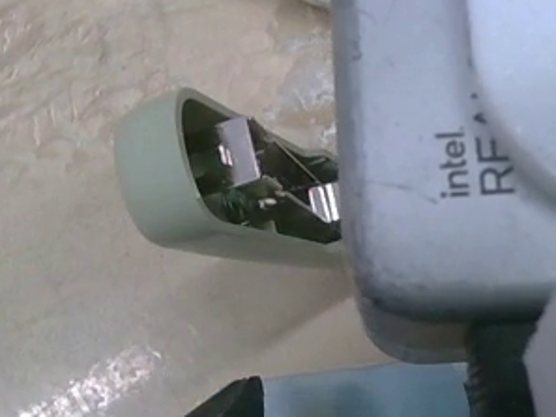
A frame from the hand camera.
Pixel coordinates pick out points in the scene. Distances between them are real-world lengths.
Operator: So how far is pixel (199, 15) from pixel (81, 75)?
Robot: 4.4cm
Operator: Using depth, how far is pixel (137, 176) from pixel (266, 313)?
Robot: 11.0cm
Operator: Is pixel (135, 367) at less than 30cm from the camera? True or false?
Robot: True
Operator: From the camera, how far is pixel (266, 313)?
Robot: 23.9cm
